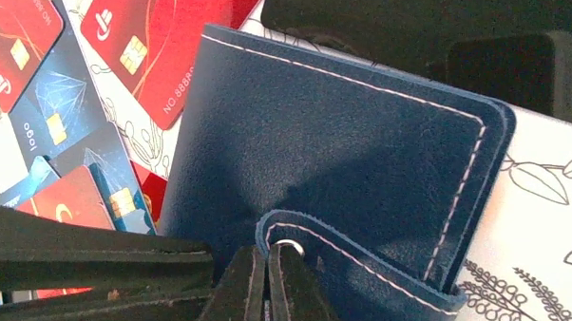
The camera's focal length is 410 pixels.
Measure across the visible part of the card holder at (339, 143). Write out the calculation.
Actual size ≈ 7.2 cm
Opposite edges: (176, 148), (471, 234)
Size in pixels = √((471 − 176)² + (234 − 148)²) = 307 px
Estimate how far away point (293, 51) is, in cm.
8.8
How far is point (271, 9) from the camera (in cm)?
10.0
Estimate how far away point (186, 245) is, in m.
0.10
